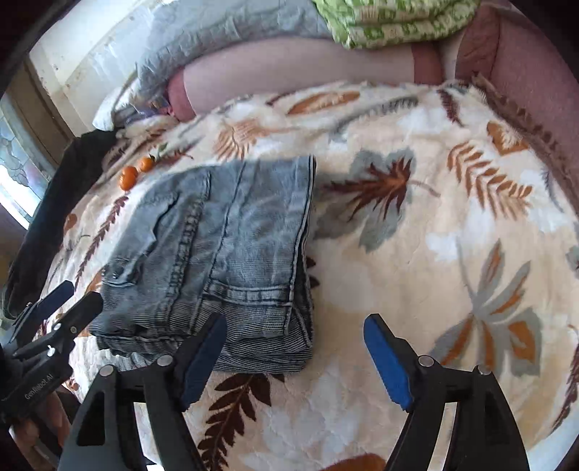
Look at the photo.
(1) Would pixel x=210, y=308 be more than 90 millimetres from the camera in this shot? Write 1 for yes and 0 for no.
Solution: 1
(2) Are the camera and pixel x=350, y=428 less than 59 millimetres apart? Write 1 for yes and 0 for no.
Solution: 0
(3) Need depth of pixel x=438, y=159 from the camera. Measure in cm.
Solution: That's 21.6 centimetres.
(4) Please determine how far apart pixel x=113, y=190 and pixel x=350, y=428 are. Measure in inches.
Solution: I'd say 22.9 inches.
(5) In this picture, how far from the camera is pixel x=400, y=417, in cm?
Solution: The camera is 10.8 centimetres from pixel x=400, y=417.
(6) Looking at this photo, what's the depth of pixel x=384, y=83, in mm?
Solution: The camera is 389 millimetres from pixel x=384, y=83.
